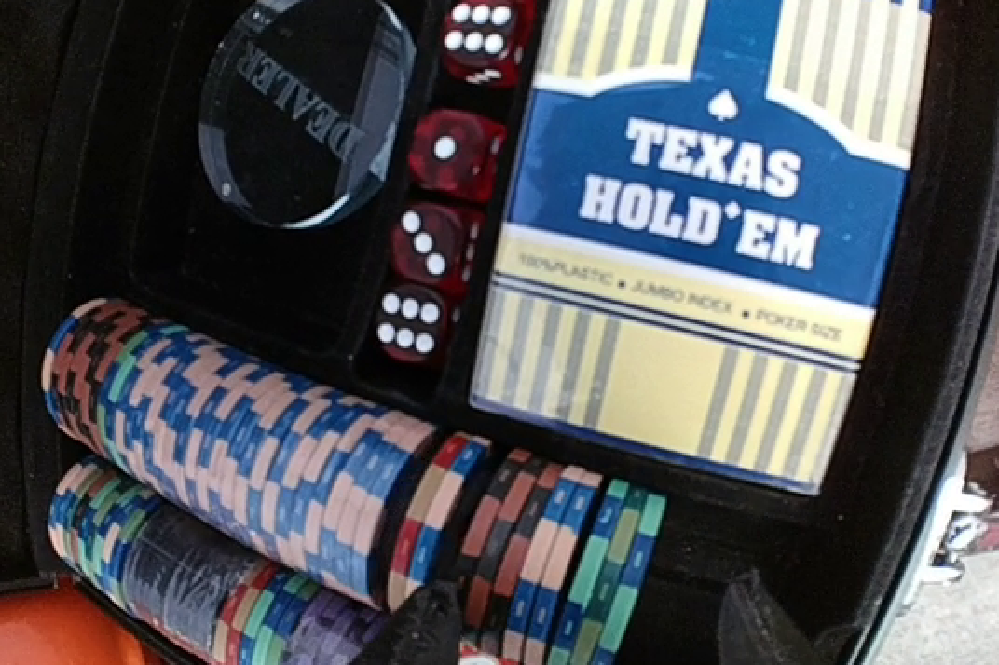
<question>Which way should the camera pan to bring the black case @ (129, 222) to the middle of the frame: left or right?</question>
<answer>left</answer>
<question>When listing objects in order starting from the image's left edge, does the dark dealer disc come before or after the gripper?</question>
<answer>before</answer>
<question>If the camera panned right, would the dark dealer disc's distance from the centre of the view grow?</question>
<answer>yes</answer>
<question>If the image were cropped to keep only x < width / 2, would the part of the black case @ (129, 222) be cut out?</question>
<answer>no</answer>
